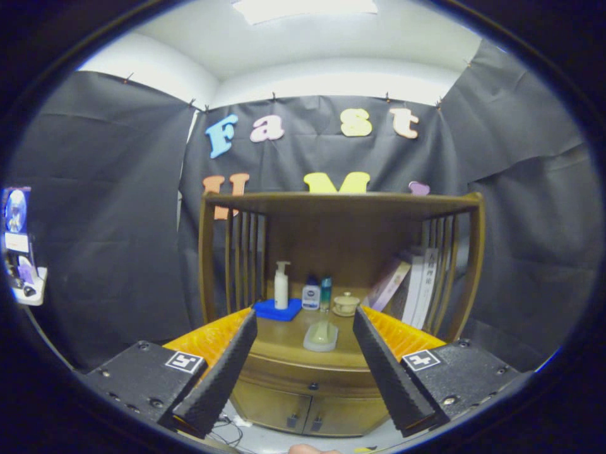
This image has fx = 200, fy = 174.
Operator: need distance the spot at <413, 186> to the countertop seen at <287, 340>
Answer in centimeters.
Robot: 103.1 centimeters
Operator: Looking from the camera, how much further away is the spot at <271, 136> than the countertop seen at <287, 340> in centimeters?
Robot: 73.6 centimeters
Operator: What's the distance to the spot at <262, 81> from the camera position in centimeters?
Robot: 133.9 centimeters
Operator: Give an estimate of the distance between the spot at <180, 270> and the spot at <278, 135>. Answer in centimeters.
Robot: 115.5 centimeters
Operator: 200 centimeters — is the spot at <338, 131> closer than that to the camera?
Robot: yes
